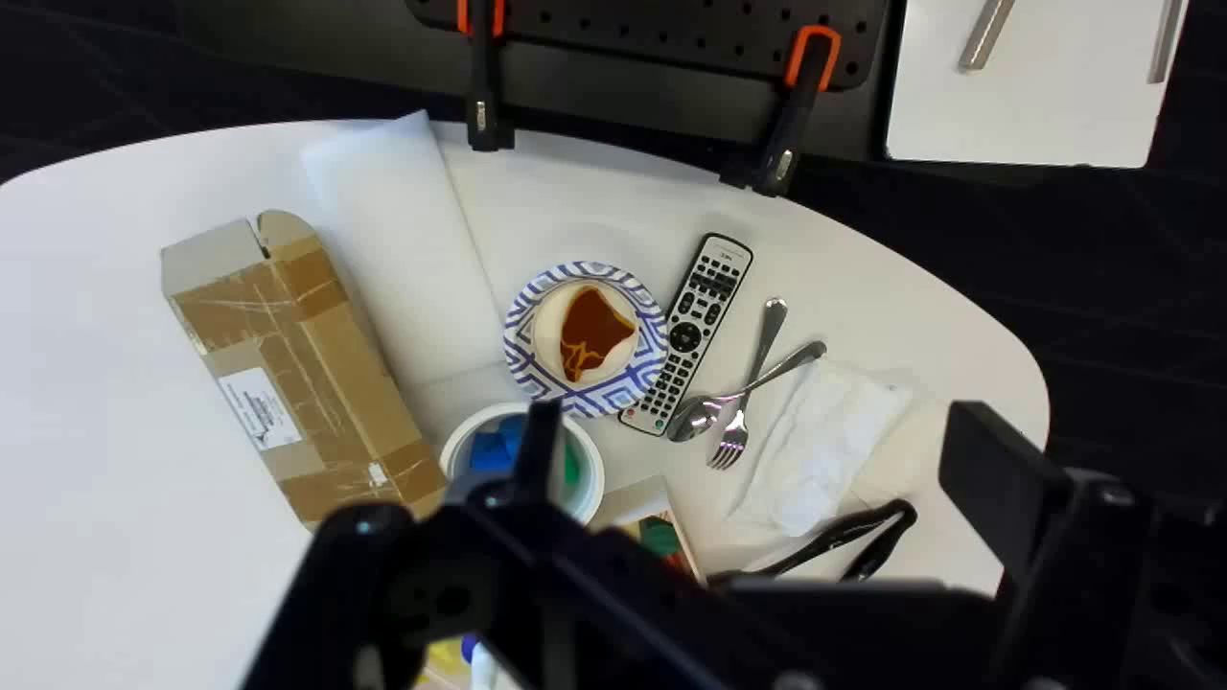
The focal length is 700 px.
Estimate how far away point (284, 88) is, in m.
1.28
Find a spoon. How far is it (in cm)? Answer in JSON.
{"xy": [696, 415], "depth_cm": 70.8}
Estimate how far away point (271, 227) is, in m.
0.58
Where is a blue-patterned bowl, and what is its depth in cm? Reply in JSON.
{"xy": [598, 399], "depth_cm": 66.7}
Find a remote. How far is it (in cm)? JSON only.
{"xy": [722, 260], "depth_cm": 64.2}
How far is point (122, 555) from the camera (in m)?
0.73
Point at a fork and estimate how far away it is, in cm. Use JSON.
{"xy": [734, 437], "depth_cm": 72.6}
